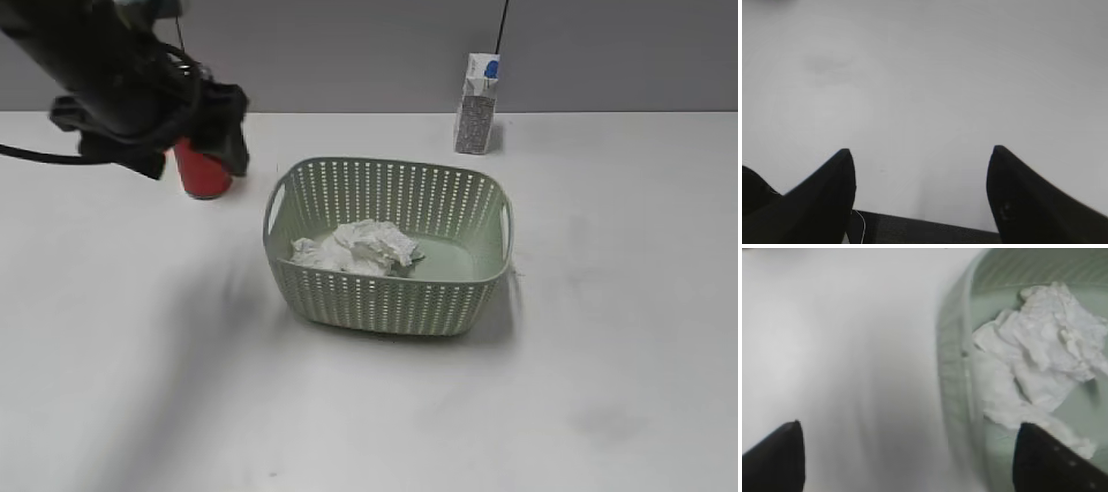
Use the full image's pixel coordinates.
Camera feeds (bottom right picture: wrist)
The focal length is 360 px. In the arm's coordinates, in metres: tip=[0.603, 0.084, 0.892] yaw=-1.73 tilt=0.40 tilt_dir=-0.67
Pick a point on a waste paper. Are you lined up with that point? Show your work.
Waste paper: pixel (1044, 346)
Going straight down, the gripper lands at: (868, 398)
Error right in the picture ≈ 0.126 m
Error up in the picture ≈ 0.037 m
Picture right, in the arm's axes = (cos(yaw), sin(yaw)) = (cos(-1.73), sin(-1.73)) = (-0.159, -0.987)
Picture up, in the arm's axes = (-sin(yaw), cos(yaw)) = (0.987, -0.159)
Move = error right × picture right + error up × picture up = 0.126 × (-0.159, -0.987) + 0.037 × (0.987, -0.159) = (0.016, -0.130) m
Target = tip + move = (0.603, 0.084) + (0.016, -0.130) = (0.619, -0.046) m
Length of the move = √(0.016² + (-0.130)²) = 0.131 m
Lined up (within 0.02 m)? 0.131 ≥ 0.02, so no
